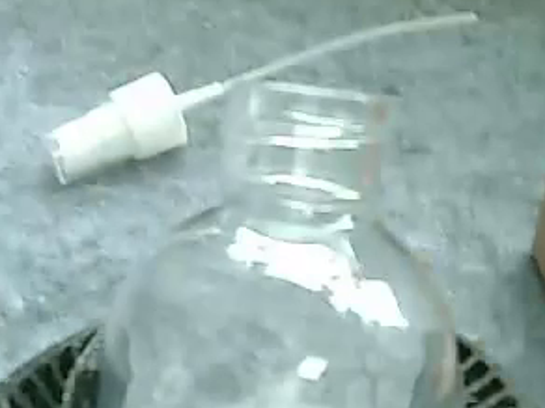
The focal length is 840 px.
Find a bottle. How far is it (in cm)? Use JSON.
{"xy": [275, 407], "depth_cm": 9.5}
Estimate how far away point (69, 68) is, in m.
0.297
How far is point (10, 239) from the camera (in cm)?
24.5
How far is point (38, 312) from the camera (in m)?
0.227
